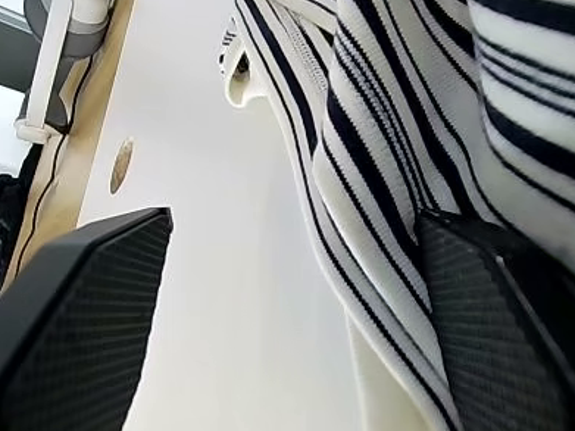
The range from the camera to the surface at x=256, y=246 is 0.16 m.
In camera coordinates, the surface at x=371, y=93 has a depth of 0.11 m.
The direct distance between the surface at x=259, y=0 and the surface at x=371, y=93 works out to 0.09 m.
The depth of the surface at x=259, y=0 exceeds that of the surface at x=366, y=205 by 0.07 m.
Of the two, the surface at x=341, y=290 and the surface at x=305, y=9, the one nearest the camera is the surface at x=341, y=290.
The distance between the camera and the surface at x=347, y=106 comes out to 0.11 m.
